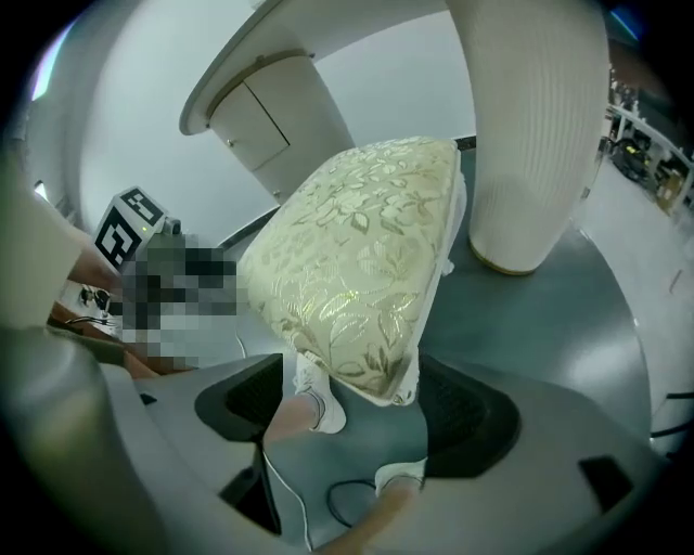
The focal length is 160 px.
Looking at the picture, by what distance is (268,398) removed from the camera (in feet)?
0.215

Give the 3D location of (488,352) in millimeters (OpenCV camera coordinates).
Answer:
(384, 209, 338)

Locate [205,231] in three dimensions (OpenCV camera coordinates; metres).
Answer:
(-1.398, -0.443, 1.282)

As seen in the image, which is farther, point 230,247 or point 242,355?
point 230,247

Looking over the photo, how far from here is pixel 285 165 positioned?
0.430m

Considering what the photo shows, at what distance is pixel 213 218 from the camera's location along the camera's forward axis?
1184 mm

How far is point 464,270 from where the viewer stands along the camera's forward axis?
0.474m

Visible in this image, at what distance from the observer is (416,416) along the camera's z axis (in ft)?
1.131

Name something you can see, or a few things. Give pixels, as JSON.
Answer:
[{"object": "dressing table", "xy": [249, 71]}]

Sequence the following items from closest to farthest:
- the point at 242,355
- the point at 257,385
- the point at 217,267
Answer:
the point at 257,385 < the point at 217,267 < the point at 242,355

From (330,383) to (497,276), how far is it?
0.646 m

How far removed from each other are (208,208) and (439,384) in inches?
68.23

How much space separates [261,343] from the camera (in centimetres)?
67.9

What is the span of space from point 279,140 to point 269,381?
1.808ft

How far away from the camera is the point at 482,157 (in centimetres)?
26.8

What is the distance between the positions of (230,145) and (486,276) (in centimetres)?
90.5

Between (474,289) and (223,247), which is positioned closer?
(474,289)

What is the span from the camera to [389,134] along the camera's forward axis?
2.576 ft
